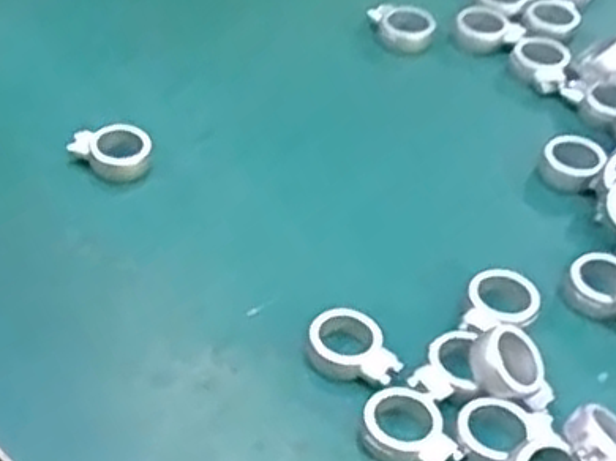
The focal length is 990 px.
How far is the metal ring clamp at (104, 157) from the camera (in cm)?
41.4
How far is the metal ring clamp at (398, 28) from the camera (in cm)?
47.7
